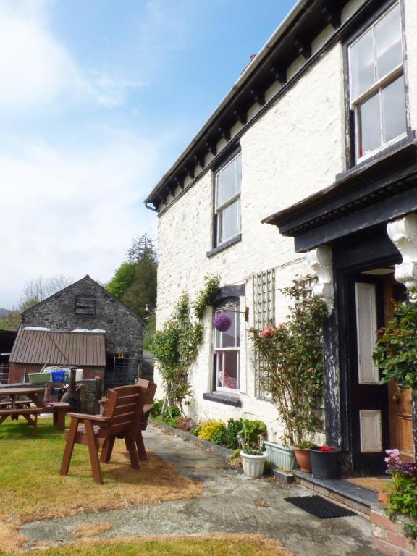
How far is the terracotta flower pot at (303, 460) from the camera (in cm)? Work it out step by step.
Opposite edges: (301, 447), (303, 472)
Physical size ≈ 29.6 cm
Apparent size = √((303 − 301)² + (472 − 447)²) = 25 px
Focal length ≈ 440 px
Distance = focal length × physical size / apparent size = 440 × 29.6 / 25 = 521.0 cm
